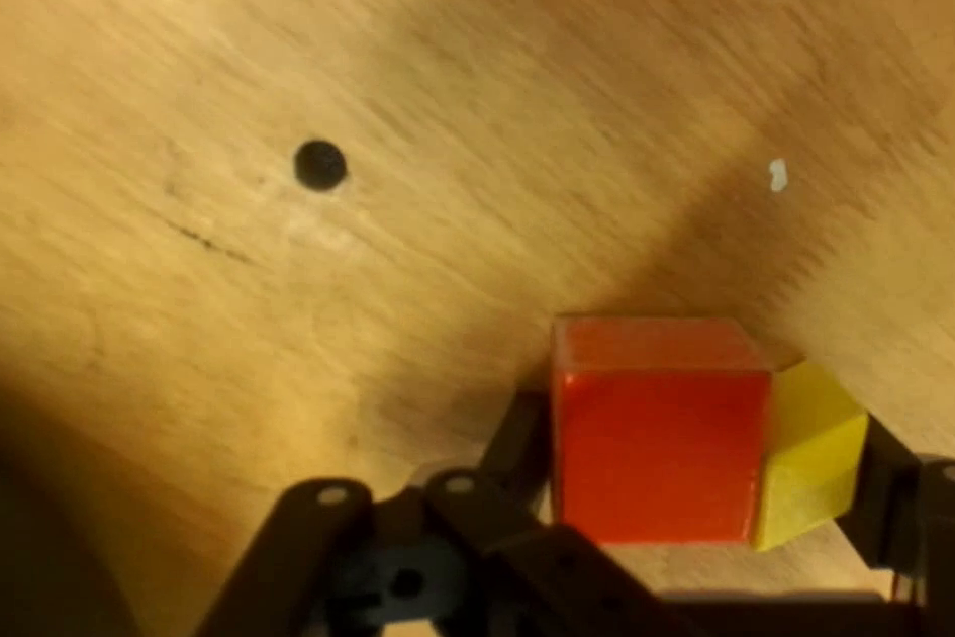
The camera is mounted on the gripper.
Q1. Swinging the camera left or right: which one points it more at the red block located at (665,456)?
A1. right

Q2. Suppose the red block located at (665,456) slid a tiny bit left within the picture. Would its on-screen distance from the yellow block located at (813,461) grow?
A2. yes

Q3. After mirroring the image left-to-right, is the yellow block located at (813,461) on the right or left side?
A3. left

